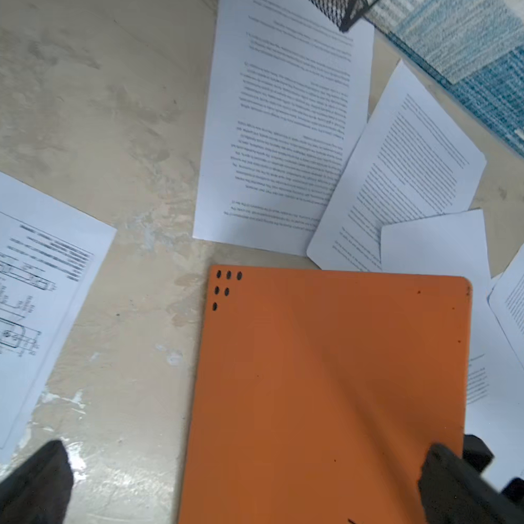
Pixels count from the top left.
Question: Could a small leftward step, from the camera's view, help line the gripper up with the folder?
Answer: No.

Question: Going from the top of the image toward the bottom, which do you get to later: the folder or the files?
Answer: The folder.

